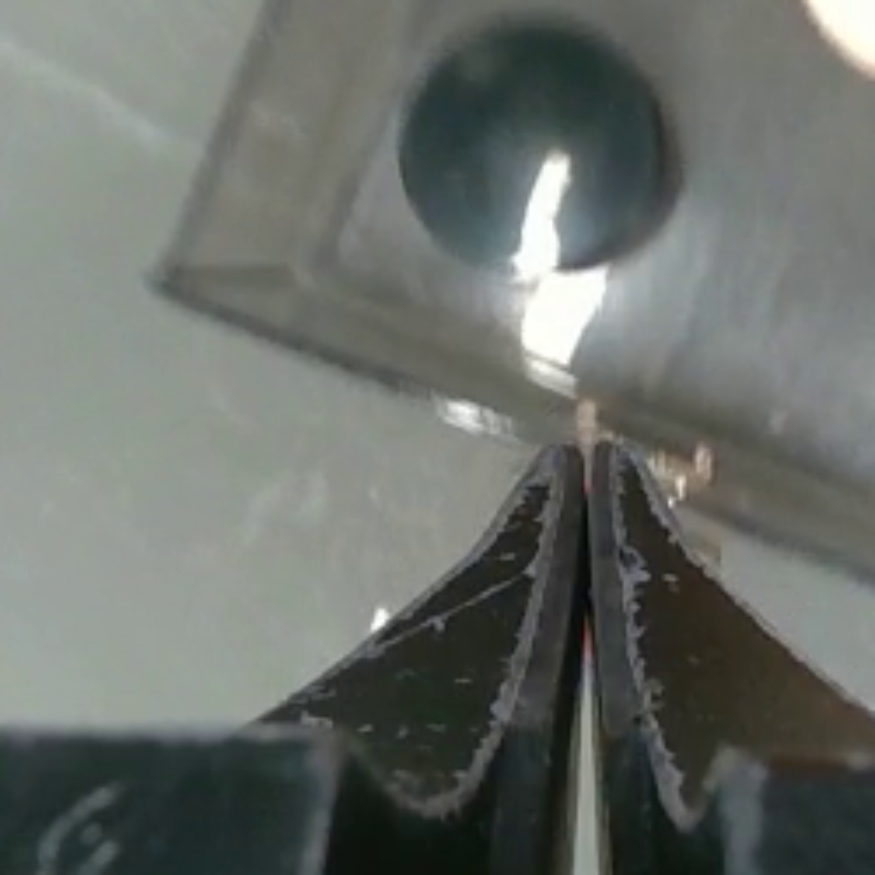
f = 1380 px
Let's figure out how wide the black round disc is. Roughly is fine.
46 millimetres
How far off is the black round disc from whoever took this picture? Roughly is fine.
231 millimetres
